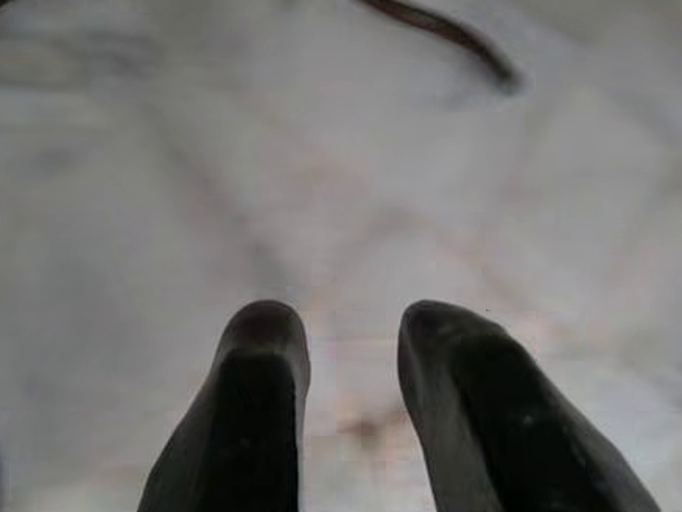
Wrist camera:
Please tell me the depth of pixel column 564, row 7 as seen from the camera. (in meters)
0.825 m

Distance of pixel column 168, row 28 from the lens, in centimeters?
76.5 cm

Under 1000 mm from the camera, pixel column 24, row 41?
yes

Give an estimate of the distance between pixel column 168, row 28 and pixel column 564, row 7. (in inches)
19.5 in

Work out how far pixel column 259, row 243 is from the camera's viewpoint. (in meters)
0.708 m

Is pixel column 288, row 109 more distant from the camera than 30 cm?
yes

